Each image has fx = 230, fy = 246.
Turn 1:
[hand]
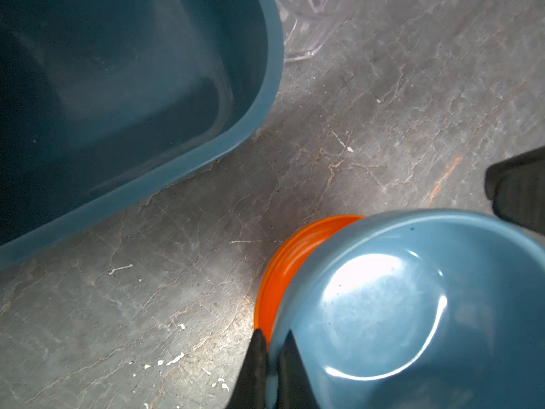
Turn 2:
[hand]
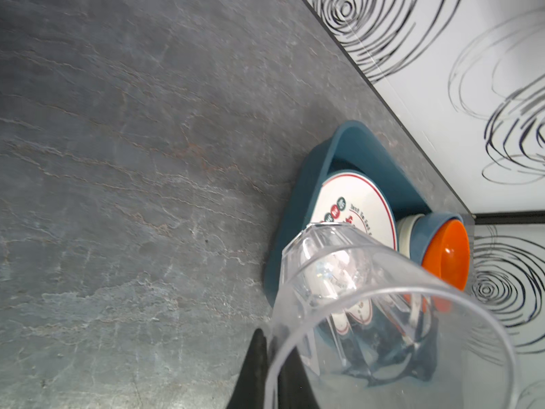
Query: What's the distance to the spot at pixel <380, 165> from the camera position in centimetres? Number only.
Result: 33.4
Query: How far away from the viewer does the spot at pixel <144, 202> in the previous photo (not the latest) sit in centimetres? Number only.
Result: 16.2
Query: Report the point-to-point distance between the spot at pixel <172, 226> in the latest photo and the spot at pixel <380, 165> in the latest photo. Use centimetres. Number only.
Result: 28.8
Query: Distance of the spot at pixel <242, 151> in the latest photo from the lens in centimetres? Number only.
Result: 27.2
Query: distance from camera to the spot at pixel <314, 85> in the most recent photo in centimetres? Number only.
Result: 35.4
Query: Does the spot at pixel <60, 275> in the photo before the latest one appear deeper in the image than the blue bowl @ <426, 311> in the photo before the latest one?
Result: yep
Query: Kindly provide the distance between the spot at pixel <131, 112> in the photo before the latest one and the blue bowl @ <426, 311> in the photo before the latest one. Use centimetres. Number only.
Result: 21.1
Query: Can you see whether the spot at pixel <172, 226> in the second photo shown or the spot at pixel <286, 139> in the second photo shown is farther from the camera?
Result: spot at pixel <286, 139> in the second photo shown
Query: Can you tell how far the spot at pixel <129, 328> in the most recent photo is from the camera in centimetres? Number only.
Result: 19.5
